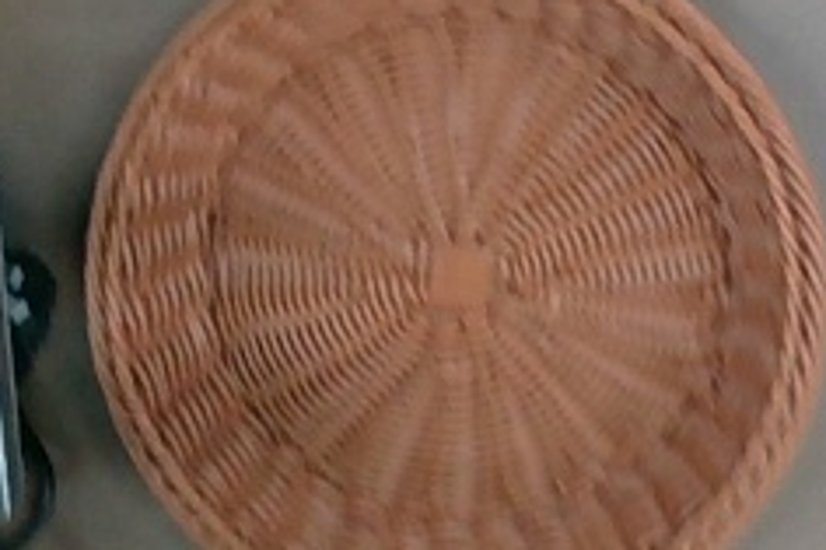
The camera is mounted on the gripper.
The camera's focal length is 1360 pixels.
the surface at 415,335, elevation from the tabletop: 0.016 meters
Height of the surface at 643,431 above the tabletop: 0.015 meters
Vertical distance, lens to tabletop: 0.574 meters
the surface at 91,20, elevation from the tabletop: 0.000 meters
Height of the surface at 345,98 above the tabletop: 0.016 meters
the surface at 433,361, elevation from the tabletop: 0.016 meters
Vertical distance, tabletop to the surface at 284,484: 0.024 meters
